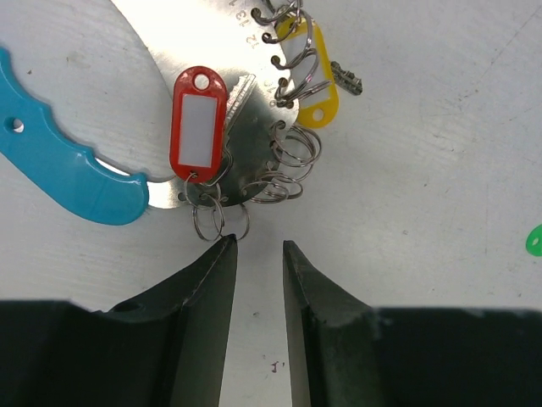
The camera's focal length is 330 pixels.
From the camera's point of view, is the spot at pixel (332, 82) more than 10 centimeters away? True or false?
true
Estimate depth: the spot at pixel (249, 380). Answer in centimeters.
20.6 centimeters
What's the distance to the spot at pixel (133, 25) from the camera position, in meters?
0.131 meters
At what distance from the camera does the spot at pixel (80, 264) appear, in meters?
0.162 meters
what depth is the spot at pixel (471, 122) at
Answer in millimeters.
176 millimeters
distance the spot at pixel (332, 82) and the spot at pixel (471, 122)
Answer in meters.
0.083 meters
